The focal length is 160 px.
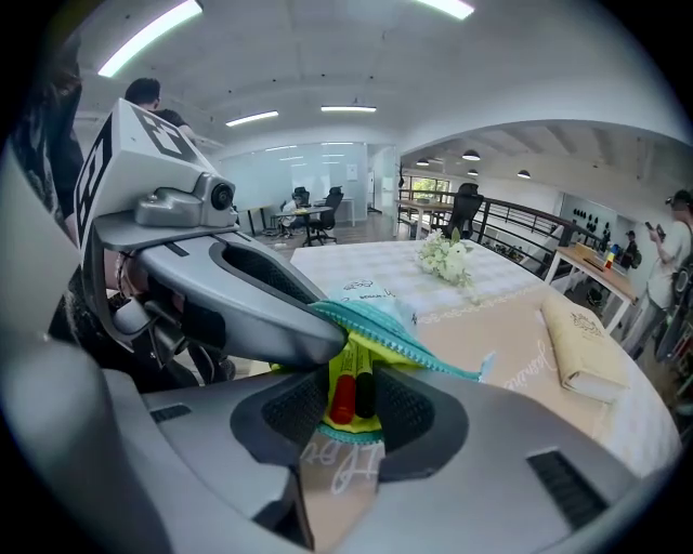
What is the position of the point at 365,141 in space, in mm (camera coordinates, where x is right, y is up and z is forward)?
(433, 4031, 3855)

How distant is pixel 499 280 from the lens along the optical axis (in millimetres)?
369

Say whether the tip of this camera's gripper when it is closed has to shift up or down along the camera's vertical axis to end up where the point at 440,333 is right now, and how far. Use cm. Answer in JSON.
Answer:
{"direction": "down", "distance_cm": 3.3}

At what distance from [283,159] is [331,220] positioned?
2.98 meters

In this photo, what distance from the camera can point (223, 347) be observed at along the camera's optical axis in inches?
2.24

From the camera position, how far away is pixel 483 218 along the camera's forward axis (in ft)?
7.15

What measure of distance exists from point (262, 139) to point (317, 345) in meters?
5.86

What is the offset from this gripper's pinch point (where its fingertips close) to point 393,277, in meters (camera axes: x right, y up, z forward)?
(0.115, 0.062, 0.295)

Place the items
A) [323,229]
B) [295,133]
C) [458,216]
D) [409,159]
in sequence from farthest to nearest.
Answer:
1. [409,159]
2. [295,133]
3. [323,229]
4. [458,216]

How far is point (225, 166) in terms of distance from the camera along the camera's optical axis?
3541mm

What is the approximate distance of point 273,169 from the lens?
394.6 centimetres

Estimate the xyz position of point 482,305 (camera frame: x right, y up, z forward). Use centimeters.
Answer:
(27.9, -5.2, 28.9)

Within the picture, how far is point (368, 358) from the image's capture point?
101 mm

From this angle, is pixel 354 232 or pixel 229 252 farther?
pixel 354 232

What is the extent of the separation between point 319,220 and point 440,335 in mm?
3032

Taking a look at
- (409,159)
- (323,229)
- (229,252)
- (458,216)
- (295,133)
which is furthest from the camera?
(409,159)

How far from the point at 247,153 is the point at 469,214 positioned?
222.06 inches

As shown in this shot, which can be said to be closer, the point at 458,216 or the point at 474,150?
the point at 458,216

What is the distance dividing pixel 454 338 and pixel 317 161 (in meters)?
5.32

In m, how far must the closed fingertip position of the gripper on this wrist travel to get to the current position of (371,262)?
0.39

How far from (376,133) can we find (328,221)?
3.46 meters

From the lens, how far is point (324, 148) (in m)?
3.90

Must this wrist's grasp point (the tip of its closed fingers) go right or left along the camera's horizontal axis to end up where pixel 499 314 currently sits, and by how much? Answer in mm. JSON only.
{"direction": "right", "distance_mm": 311}

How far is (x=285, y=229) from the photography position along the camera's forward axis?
13.322 feet

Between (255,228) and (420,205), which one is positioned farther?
(255,228)

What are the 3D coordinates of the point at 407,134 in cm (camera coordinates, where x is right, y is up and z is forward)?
(162.4, 415.7, 358.0)

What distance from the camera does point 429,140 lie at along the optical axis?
2913 mm
